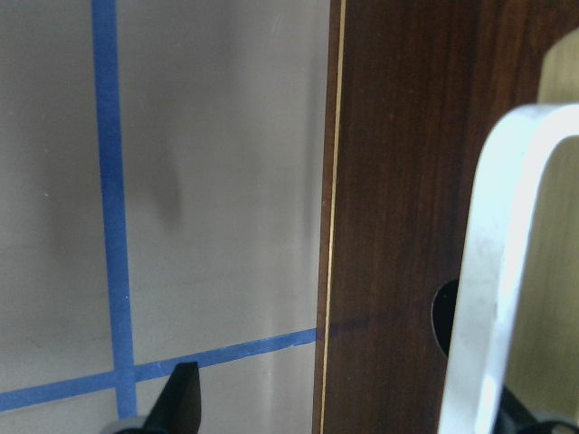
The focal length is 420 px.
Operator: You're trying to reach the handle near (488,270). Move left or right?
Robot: right
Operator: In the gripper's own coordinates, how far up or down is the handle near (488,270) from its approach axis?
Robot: up by 5.0 cm
